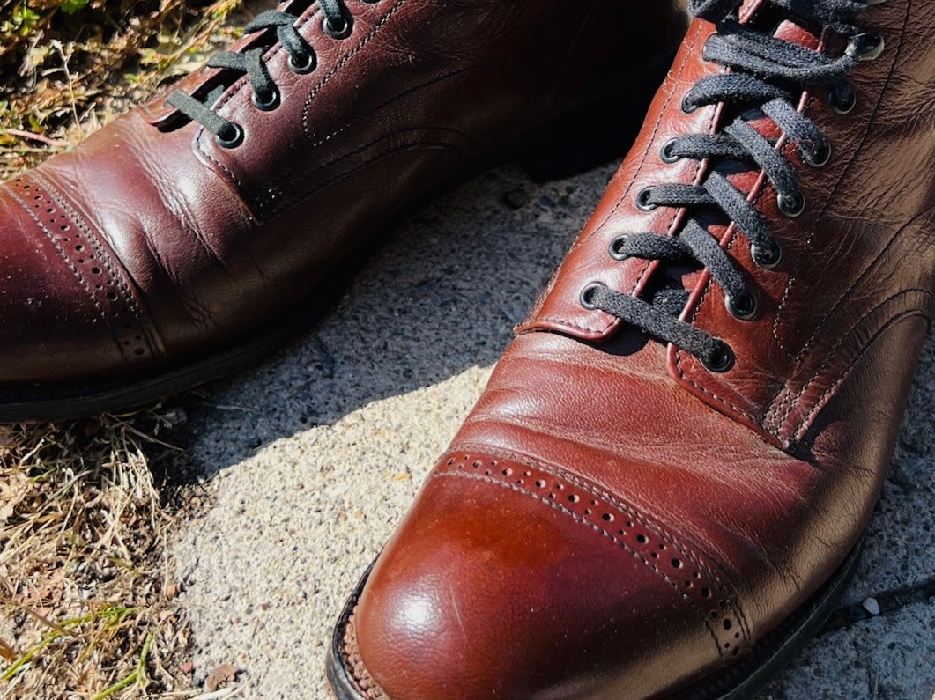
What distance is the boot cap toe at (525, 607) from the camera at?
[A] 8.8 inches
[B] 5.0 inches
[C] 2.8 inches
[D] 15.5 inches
[D] 15.5 inches
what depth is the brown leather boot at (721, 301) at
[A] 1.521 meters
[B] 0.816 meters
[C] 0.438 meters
[C] 0.438 meters
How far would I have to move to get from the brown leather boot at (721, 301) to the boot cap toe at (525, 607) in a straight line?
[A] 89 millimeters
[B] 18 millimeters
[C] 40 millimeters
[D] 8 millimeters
[A] 89 millimeters
